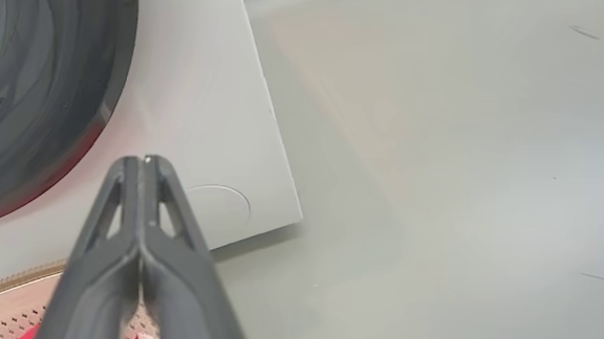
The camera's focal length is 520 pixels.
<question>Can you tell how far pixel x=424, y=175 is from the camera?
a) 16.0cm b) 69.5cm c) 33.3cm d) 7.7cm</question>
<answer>b</answer>
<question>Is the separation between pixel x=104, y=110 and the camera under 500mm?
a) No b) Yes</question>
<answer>b</answer>
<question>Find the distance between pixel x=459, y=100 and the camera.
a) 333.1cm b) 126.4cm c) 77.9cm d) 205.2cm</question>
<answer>c</answer>
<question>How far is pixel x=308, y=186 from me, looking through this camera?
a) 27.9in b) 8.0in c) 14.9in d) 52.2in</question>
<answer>a</answer>
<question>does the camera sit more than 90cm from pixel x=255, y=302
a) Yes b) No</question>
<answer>b</answer>
